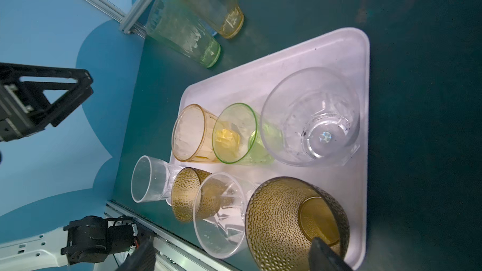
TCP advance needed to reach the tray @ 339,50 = 0.20 metres
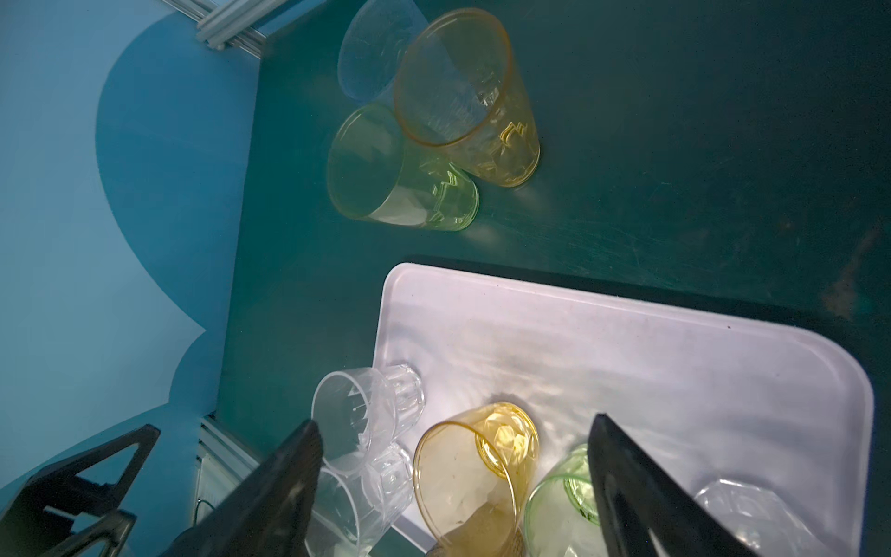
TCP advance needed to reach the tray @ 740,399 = 0.08 metres
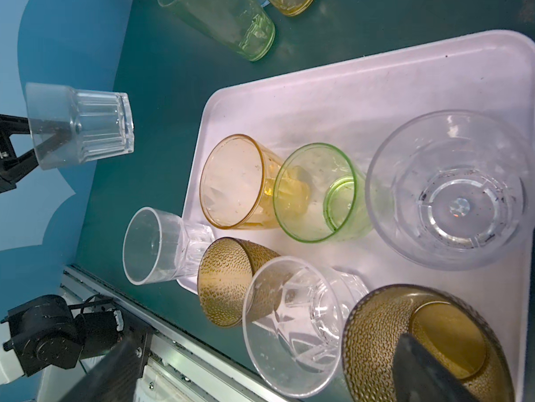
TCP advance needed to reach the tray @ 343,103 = 0.26 metres
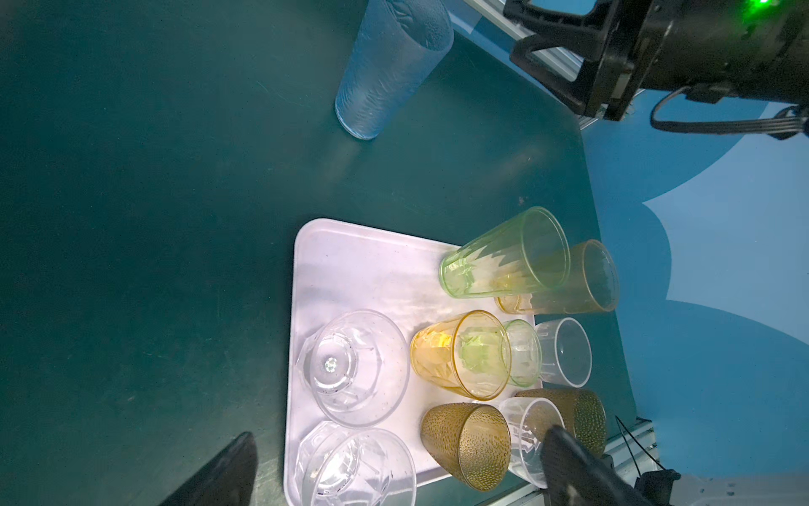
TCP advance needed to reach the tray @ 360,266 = 0.24 metres
